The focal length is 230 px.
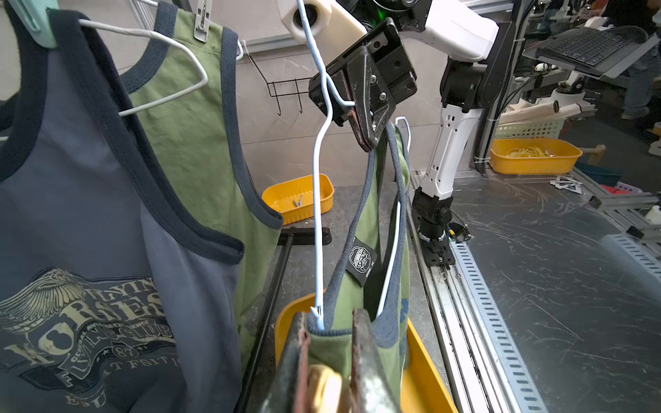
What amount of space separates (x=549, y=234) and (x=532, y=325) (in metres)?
0.27

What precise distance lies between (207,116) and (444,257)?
22.93 inches

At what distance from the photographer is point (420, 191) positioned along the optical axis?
1.853ft

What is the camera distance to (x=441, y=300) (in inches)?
20.25

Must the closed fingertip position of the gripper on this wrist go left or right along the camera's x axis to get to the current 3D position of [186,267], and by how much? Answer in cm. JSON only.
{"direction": "left", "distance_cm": 16.2}

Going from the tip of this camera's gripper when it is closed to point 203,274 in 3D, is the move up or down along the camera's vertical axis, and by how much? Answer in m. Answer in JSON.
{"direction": "down", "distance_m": 0.037}

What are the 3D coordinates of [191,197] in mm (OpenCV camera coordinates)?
(-187, 0, 313)

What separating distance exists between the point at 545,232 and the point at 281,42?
877 mm

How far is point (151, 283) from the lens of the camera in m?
0.28

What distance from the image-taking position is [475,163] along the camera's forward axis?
844mm

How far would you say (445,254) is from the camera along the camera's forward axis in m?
0.59

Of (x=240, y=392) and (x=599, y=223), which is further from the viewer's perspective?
(x=599, y=223)

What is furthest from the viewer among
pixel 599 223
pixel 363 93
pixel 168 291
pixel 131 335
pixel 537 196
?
pixel 537 196

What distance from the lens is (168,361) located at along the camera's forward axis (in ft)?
1.15

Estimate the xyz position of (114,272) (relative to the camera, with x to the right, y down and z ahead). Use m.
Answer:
(-0.240, 0.078, 0.257)

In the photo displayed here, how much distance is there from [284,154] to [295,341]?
87.5cm

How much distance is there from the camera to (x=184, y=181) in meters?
0.30

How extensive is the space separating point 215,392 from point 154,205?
1.069ft

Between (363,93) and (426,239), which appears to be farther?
(426,239)

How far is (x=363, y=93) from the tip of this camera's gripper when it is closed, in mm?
172

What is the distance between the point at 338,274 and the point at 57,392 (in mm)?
420

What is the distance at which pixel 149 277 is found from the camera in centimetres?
27.6

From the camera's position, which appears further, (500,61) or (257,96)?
(257,96)

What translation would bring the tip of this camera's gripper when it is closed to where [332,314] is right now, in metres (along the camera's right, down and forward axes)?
(0.001, 0.004, 0.019)

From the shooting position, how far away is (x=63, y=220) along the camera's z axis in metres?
0.22

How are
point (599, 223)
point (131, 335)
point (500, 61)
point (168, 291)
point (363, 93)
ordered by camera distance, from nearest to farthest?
point (363, 93)
point (168, 291)
point (131, 335)
point (500, 61)
point (599, 223)

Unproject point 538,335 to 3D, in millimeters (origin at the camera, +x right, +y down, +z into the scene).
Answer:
(396, 245, 438)
